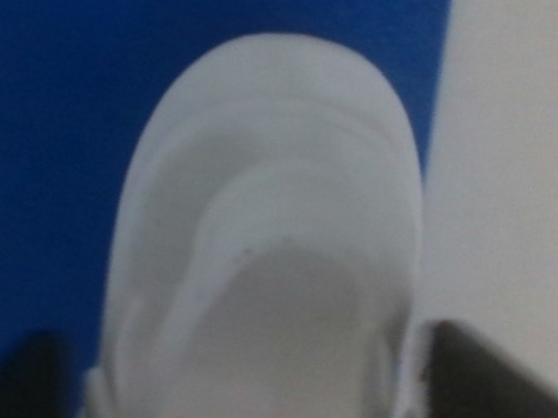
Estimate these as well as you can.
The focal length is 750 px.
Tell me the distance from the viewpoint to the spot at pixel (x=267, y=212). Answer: Approximately 0.114m
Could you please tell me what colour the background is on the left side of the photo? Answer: The background on the left is blue.
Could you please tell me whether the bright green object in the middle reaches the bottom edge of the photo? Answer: It does, but it's white, not green.
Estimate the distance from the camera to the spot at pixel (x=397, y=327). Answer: Approximately 0.123m
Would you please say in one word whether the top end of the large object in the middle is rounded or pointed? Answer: Rounded
